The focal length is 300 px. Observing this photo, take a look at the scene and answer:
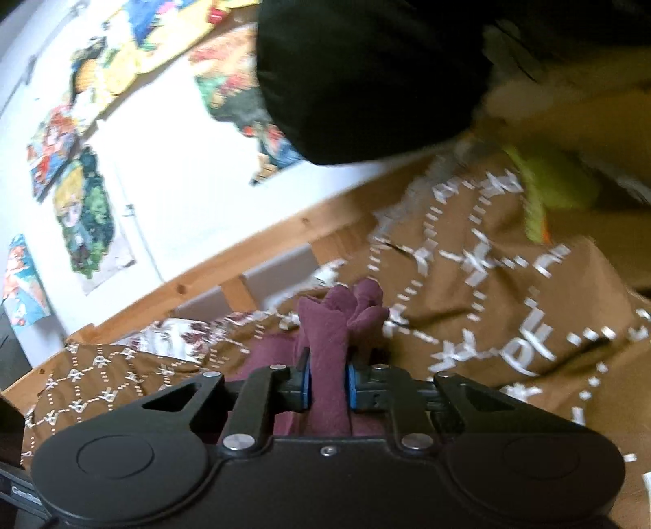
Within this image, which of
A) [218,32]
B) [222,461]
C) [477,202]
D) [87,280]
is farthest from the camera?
[87,280]

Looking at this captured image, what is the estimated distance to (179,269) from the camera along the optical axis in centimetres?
62.6

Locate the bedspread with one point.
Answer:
(509, 285)

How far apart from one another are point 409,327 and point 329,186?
0.381m

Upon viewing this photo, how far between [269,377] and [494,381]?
132mm

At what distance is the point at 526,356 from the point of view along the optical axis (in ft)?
0.440

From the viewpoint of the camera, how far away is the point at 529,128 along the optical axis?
0.320 meters

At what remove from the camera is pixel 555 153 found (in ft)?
0.759

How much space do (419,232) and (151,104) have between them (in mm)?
663

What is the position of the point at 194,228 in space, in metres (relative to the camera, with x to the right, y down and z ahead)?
(-0.290, -0.110, 0.599)

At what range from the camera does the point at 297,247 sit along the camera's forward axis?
0.521m

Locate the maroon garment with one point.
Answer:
(326, 326)

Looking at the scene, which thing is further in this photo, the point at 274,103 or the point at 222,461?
the point at 274,103

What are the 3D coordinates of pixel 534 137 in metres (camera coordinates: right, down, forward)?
(0.280, -0.196, 0.316)

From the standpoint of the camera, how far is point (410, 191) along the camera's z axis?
15.33 inches

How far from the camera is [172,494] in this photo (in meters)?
0.037

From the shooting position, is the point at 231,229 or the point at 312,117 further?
the point at 231,229

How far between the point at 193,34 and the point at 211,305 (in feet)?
2.038

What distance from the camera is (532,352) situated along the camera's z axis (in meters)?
0.131

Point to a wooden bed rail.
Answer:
(228, 261)
